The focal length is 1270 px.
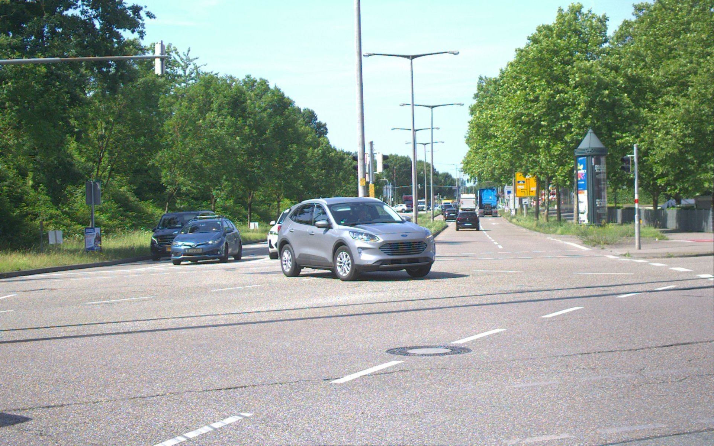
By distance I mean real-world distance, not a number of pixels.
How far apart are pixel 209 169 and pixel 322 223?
154 feet

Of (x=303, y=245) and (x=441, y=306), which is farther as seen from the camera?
(x=303, y=245)

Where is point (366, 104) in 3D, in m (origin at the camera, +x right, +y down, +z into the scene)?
(0.31, -3.07, 34.53)

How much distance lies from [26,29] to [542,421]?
42.5 metres

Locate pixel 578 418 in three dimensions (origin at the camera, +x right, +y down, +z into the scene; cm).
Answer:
(158, 140, 899)

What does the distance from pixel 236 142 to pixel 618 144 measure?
70.8 ft

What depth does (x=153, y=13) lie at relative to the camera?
52.4 meters

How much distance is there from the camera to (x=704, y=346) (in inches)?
509

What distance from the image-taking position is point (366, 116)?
3448cm

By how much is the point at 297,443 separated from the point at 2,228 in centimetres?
4800

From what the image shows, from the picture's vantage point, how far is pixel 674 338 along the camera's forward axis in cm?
1379

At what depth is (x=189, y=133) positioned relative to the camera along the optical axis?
71.4 metres

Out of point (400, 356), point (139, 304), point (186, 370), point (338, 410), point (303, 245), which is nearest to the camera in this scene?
point (338, 410)

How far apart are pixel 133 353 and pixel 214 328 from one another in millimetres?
2683

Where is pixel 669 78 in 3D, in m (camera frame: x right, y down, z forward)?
(17.59, -7.78, 71.27)

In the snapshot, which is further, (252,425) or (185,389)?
(185,389)

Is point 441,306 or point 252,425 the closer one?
point 252,425

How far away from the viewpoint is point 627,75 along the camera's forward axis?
236 ft

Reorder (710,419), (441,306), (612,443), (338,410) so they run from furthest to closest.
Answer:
(441,306) → (338,410) → (710,419) → (612,443)

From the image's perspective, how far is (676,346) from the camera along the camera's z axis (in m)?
13.1

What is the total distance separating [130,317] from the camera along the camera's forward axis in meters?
18.3

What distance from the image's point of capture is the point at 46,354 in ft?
44.9

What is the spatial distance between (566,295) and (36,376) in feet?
33.6
